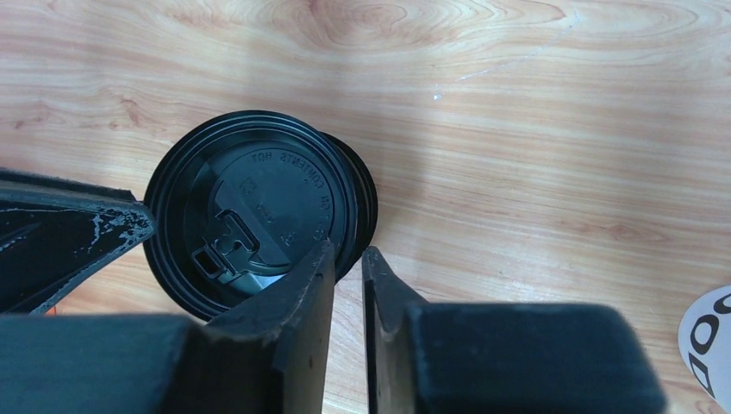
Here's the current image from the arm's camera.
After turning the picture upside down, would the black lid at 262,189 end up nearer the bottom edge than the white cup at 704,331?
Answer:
yes
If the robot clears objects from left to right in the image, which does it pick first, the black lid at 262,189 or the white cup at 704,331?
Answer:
the black lid
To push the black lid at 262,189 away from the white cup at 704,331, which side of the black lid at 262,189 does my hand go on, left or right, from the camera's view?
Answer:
right
